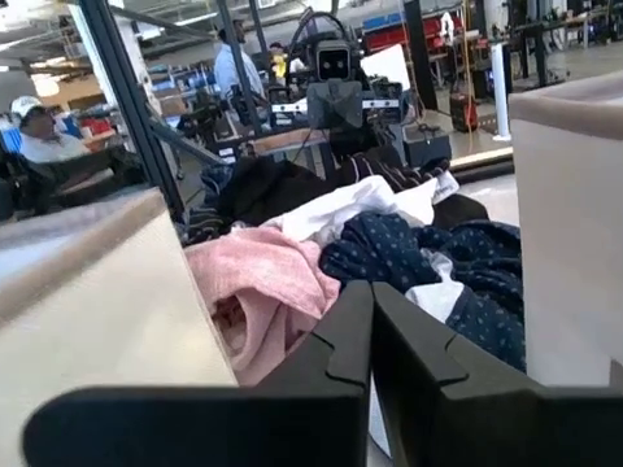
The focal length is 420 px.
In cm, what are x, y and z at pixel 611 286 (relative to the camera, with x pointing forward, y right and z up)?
(13.3, 9.8, -1.7)

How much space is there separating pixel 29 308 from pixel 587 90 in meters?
0.212

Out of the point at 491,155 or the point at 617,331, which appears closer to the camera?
the point at 617,331

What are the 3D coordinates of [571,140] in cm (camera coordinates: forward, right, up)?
(13.3, 8.5, 3.0)

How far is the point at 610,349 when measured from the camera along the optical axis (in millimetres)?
142

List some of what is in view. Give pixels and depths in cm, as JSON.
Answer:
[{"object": "clothes", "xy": [266, 280], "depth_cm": 30.2}]

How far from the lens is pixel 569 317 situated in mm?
165

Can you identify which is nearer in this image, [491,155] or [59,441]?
[59,441]

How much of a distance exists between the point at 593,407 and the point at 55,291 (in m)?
0.121

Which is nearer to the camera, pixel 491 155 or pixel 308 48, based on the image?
pixel 308 48

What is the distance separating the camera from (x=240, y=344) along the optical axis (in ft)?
1.020

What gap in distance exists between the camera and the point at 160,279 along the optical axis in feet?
0.536

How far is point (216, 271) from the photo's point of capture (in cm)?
31.7

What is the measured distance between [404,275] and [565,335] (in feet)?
0.526

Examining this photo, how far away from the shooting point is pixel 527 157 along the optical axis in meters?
0.166

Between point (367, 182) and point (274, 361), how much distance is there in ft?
0.732

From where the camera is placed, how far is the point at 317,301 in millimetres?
309

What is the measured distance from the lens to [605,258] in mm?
132
